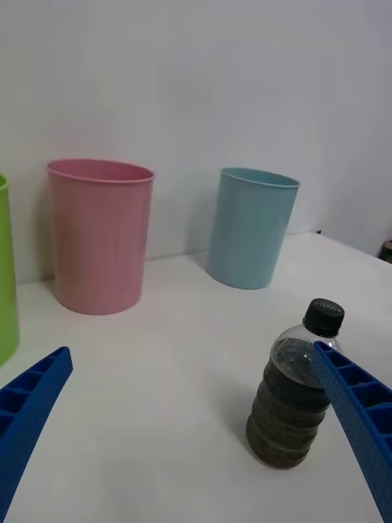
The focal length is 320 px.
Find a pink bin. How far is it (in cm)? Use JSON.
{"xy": [99, 234], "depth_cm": 46.3}
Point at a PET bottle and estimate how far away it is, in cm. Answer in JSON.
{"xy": [292, 393], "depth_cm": 29.0}
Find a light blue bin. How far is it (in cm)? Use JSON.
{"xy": [249, 225], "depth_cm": 61.7}
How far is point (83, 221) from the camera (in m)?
0.452
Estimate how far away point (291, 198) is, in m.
0.610
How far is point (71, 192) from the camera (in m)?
0.434
